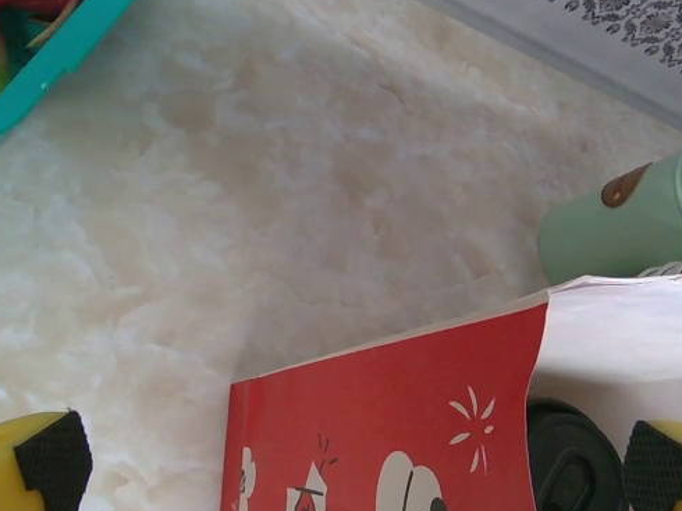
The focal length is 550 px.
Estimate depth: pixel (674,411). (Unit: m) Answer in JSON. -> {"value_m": 0.270}
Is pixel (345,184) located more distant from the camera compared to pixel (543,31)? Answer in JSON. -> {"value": false}
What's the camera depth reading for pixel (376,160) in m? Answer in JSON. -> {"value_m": 0.444}
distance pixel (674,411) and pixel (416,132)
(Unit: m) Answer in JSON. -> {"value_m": 0.290}
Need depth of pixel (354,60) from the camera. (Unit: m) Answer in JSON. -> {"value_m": 0.463}
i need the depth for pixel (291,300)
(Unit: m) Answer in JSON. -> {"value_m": 0.381}
